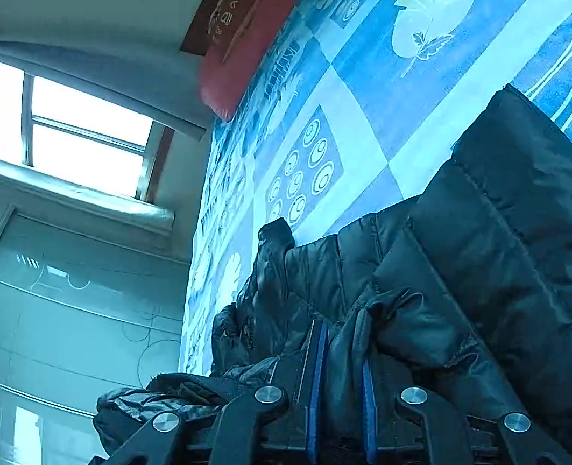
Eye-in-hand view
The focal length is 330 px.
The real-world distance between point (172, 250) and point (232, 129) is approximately 170.0 cm.
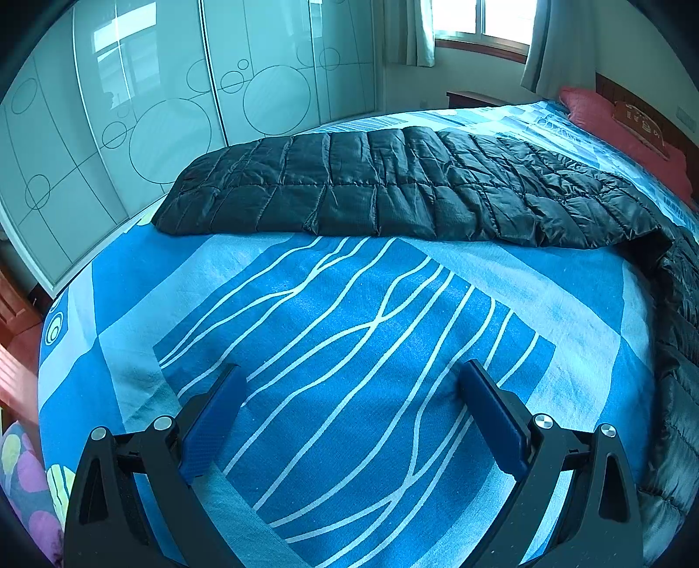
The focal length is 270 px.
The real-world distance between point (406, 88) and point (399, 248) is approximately 220.9 cm.
